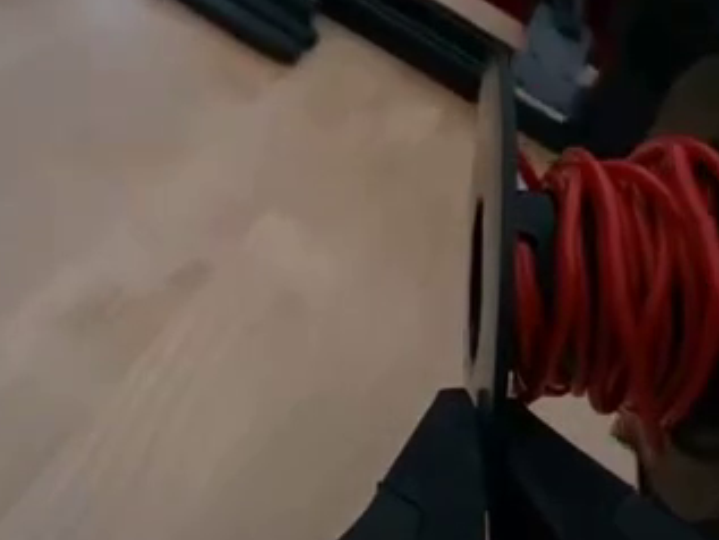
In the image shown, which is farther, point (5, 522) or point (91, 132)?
point (91, 132)

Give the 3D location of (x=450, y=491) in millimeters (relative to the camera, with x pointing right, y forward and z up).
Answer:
(9, 72, -22)

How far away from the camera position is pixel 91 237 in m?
0.29

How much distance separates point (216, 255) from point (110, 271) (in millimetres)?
44

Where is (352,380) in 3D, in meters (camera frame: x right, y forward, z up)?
(-0.002, 0.294, -0.044)

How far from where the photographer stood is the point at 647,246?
10.8cm

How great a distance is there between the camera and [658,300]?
0.10 metres

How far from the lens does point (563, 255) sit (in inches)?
4.29

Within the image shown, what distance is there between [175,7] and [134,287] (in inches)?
8.48

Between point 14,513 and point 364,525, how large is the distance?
7.20 inches

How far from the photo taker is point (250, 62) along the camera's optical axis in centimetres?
42.4

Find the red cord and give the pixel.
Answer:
(633, 275)

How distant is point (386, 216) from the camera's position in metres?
0.38

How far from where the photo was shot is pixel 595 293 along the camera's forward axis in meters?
0.11

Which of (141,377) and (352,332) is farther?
(352,332)

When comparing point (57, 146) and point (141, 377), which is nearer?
point (141, 377)

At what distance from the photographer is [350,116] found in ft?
1.40

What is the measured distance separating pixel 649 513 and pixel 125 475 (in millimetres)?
199
